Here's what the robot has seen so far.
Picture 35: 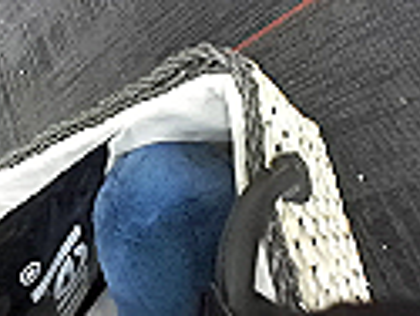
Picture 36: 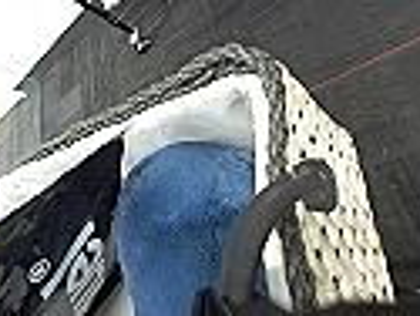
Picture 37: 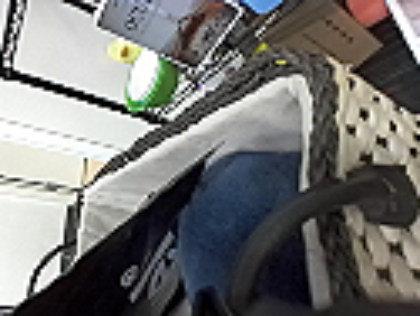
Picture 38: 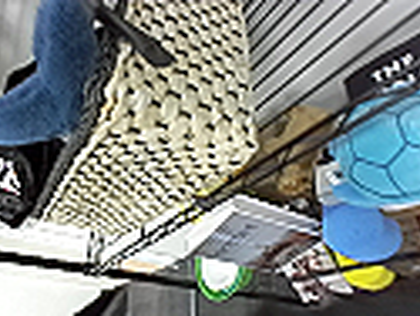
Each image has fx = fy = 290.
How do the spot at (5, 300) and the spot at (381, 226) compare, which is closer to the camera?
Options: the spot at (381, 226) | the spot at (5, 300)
the spot at (381, 226)
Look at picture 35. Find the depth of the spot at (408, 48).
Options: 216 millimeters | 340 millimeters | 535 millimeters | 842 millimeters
340 millimeters
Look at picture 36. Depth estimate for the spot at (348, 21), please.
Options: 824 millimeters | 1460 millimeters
824 millimeters
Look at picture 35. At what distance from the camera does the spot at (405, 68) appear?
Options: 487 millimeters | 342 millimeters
342 millimeters
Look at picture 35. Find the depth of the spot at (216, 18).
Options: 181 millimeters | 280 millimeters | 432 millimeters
432 millimeters
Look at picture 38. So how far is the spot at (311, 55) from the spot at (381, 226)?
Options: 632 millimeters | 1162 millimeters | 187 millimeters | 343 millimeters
343 millimeters
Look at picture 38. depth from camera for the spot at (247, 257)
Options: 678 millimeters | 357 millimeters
678 millimeters
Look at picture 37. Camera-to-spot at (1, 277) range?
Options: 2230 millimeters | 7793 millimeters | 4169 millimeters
2230 millimeters
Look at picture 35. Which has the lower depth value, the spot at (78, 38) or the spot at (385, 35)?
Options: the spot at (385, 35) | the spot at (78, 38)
the spot at (385, 35)
